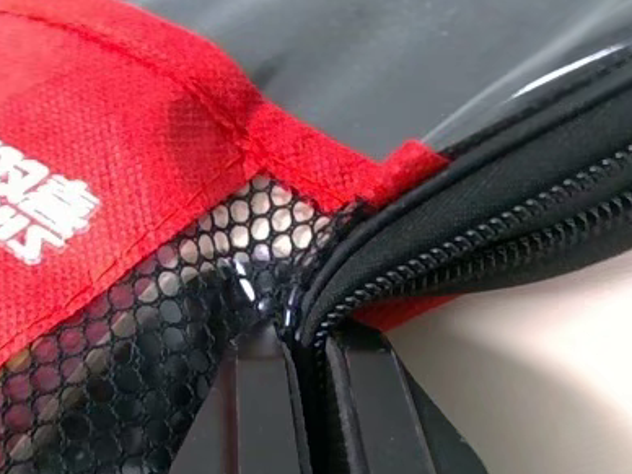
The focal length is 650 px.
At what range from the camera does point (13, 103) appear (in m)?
0.11

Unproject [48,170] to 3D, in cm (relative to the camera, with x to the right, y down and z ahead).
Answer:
(-4.3, -1.1, 9.9)

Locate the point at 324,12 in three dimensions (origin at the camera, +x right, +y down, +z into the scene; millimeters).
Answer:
(1, -38, 114)

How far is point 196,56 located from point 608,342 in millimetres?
78

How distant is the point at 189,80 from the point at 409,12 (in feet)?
0.12

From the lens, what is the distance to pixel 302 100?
108mm

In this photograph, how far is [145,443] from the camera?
0.290ft

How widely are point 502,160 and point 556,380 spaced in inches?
1.45

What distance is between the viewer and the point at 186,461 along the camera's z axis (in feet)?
0.21

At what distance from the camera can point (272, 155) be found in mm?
101

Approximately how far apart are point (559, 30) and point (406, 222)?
41mm

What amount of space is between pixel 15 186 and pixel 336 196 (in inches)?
2.00

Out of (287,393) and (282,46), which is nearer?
(287,393)

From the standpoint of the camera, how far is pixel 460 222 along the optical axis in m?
0.08

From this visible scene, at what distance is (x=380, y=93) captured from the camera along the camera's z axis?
107 mm

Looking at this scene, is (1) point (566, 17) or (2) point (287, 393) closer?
(2) point (287, 393)

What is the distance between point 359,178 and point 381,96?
19 millimetres

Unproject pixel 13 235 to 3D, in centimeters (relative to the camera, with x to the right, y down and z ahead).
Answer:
(-4.7, 0.0, 9.5)

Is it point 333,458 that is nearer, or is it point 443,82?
point 333,458

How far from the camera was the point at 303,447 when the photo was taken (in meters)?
0.07

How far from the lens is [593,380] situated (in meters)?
0.10
